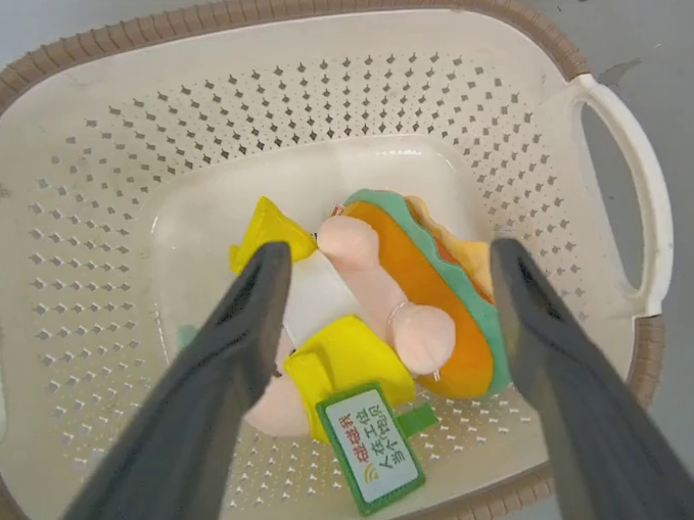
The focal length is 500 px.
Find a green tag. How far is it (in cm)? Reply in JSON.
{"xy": [363, 431], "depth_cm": 23.0}
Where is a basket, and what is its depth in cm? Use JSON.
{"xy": [299, 97], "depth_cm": 30.3}
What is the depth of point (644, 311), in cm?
22.3
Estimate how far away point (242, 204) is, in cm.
36.7
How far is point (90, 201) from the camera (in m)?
0.294
